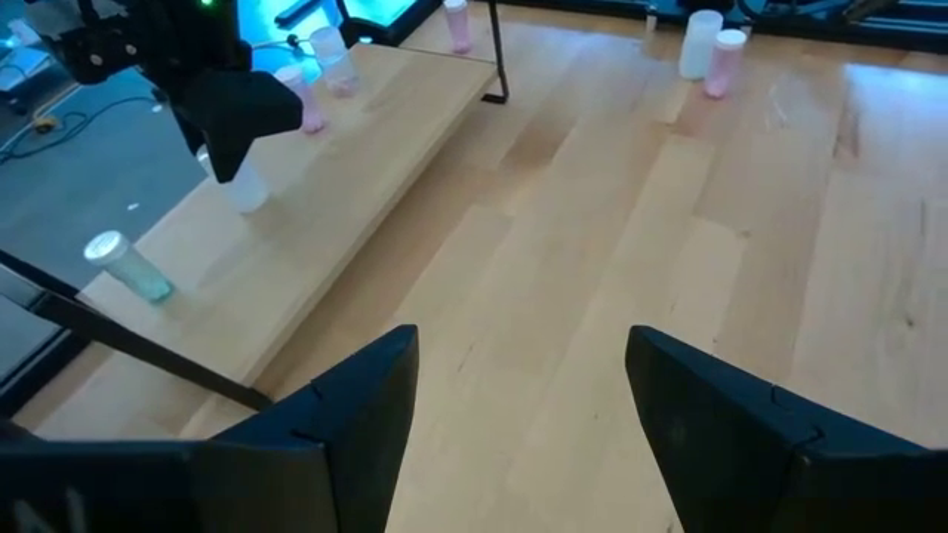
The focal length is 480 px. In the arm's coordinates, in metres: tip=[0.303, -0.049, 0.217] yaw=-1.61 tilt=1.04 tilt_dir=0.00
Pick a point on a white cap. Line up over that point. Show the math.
White cap: pixel (107, 246)
Where the gripper would land: below the image
Error right in the image ≈ -0.283 m
Error up in the image ≈ 0.173 m
Image right, in the arm's axes = (cos(yaw), sin(yaw)) = (cos(-1.61), sin(-1.61)) = (-0.039, -0.999)
Image up, in the arm's axes = (-sin(yaw), cos(yaw)) = (0.999, -0.039)
Move = error right · image right + error up · image up = -0.283 · (-0.039, -0.999) + 0.173 · (0.999, -0.039) = (0.184, 0.276) m
Goal = tip + move = (0.303, -0.049) + (0.184, 0.276) = (0.487, 0.227) m
Distance to move = √(0.184² + 0.276²) = 0.332 m
Lined up before moving (within 0.02 m)? 0.332 ≥ 0.02, so no
